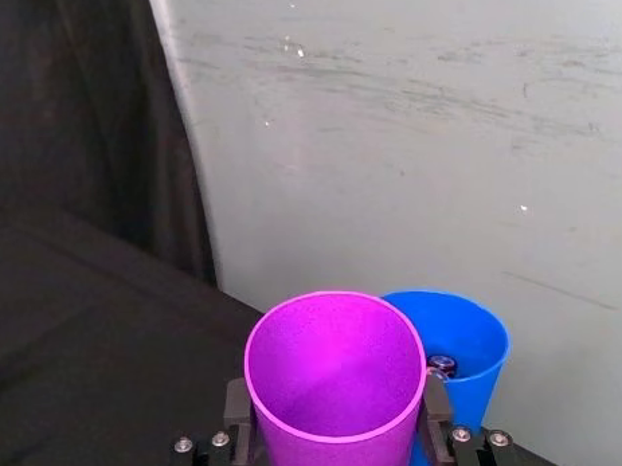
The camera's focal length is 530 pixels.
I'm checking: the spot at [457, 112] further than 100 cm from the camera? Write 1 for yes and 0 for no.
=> 0
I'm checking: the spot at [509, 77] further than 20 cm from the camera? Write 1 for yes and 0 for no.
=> 1
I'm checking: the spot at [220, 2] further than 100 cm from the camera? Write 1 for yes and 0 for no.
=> 0
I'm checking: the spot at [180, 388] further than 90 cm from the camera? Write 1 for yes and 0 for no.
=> 0
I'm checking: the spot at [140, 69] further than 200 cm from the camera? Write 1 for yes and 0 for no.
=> 0
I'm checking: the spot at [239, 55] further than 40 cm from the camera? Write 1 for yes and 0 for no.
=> 1
